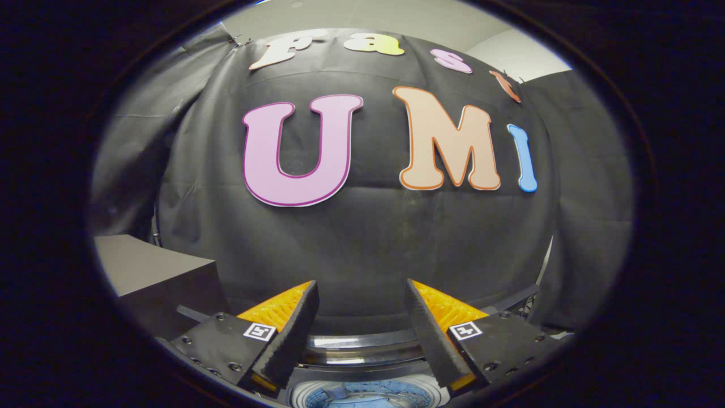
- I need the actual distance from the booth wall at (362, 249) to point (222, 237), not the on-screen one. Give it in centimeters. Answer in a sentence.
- The booth wall at (362, 249) and point (222, 237) are 31.8 centimeters apart.
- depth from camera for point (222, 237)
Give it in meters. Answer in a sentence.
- Point (222, 237) appears at a camera distance of 0.321 meters.
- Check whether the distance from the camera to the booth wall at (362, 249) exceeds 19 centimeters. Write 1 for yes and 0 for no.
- 1
